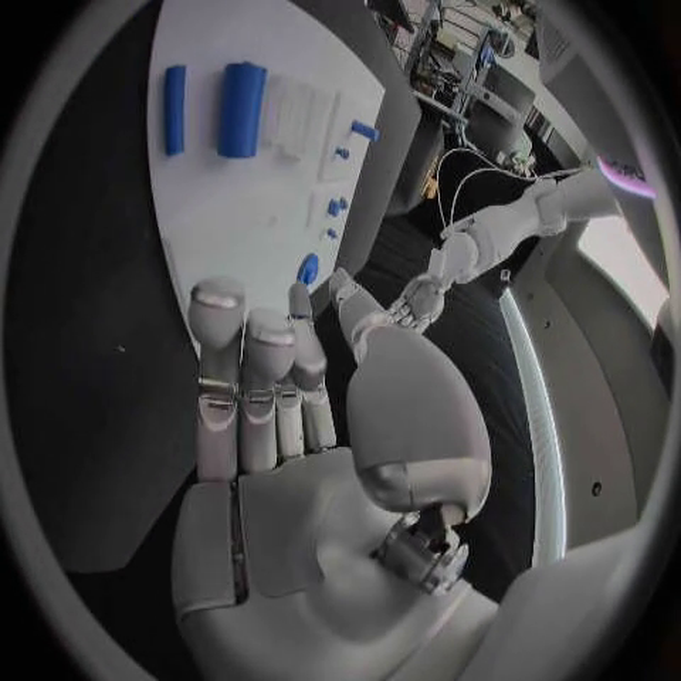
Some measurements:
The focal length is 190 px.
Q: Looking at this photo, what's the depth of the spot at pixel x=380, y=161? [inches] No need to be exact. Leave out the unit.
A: 16
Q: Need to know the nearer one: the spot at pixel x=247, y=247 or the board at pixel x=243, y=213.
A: board at pixel x=243, y=213
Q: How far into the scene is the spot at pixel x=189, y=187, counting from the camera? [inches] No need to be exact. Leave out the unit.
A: 4
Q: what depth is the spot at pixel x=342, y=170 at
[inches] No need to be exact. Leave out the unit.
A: 12
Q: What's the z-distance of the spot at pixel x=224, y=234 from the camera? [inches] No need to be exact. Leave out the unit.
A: 6
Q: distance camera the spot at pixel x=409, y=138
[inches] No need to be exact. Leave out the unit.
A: 19
